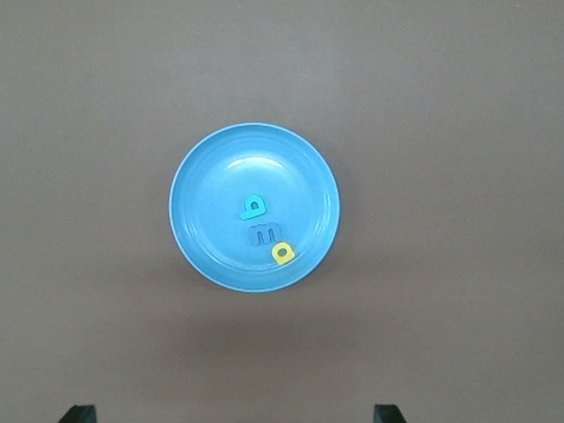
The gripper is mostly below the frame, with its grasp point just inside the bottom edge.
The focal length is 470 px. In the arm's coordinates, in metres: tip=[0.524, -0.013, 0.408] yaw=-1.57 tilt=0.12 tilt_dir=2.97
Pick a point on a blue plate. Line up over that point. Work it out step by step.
Blue plate: pixel (253, 201)
Where the gripper would land: (264, 221)
Error right in the image ≈ -0.013 m
Error up in the image ≈ 0.023 m
Image right, in the arm's axes = (cos(yaw), sin(yaw)) = (cos(-1.57), sin(-1.57)) = (0.001, -1.000)
Image up, in the arm's axes = (-sin(yaw), cos(yaw)) = (1.000, 0.001)
Move = error right · image right + error up · image up = -0.013 · (0.001, -1.000) + 0.023 · (1.000, 0.001) = (0.023, 0.013) m
Target = tip + move = (0.524, -0.013) + (0.023, 0.013) = (0.547, 0.000) m
Length of the move = √(0.023² + 0.013²) = 0.026 m
Lined up before moving (within 0.02 m)? 0.026 ≥ 0.02, so no
